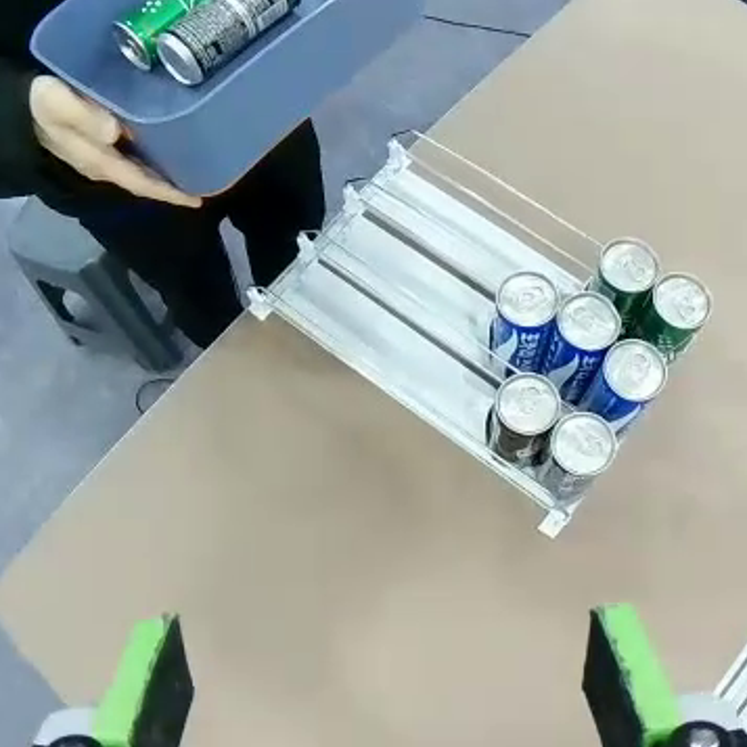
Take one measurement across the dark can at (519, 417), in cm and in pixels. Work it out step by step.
Physical span ≈ 4.9 cm
Edges: (491, 408), (551, 427)
Span in pixels = √((551 - 491)² + (427 - 408)²) = 63 px
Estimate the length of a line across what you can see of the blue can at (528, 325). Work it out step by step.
Physical span ≈ 4.8 cm
Edges: (494, 319), (551, 329)
Span in pixels = √((551 - 494)² + (329 - 319)²) = 58 px
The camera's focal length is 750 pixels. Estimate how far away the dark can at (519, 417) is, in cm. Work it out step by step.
Depth = focal length · physical span / span in pixels = 750 · 4.9 / 63 = 58.3 cm
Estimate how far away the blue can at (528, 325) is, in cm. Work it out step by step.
Depth = focal length · physical span / span in pixels = 750 · 4.8 / 58 = 62.1 cm
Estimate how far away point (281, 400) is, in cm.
73.2
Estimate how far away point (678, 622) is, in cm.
63.7
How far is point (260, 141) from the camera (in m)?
0.515
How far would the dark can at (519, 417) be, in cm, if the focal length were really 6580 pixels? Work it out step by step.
Depth = focal length · physical span / span in pixels = 6580 · 4.9 / 63 = 511.8 cm
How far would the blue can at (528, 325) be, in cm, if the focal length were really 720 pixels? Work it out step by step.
Depth = focal length · physical span / span in pixels = 720 · 4.8 / 58 = 59.6 cm
